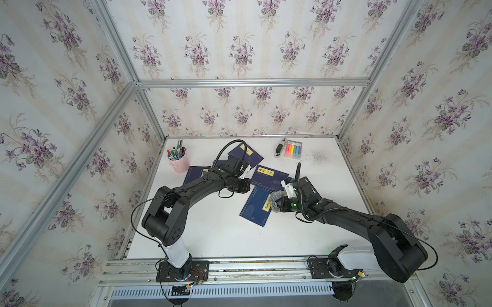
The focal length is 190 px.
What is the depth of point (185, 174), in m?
1.04
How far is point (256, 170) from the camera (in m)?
1.06
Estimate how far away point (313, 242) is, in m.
0.83
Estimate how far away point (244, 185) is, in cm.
80.5
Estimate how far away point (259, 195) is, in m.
0.95
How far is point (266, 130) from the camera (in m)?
1.26
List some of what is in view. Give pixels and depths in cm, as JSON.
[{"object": "grey black stapler", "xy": [279, 150], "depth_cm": 109.9}, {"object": "clear box of highlighters", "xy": [293, 149], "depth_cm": 115.9}]
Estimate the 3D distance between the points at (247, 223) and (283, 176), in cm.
32.5
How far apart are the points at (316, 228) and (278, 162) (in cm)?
41.6
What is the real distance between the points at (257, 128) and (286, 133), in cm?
21.4
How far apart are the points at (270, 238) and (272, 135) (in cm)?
68.9
